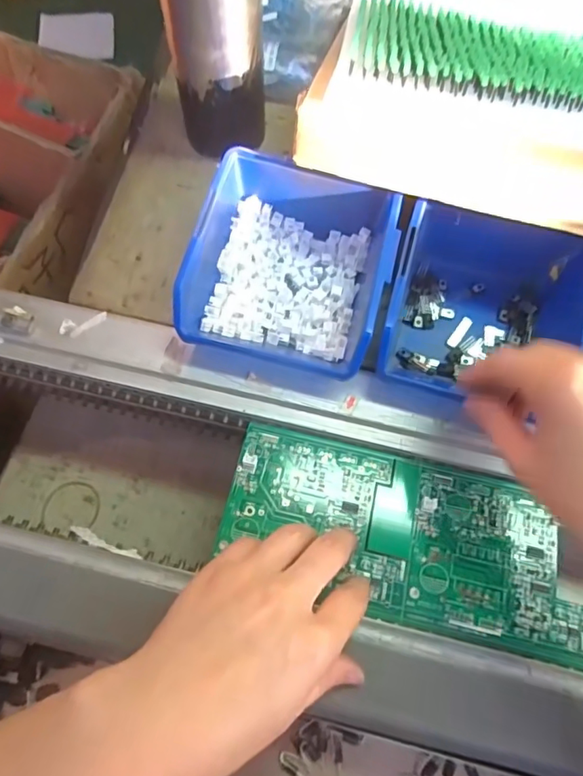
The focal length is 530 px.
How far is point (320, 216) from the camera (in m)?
0.315
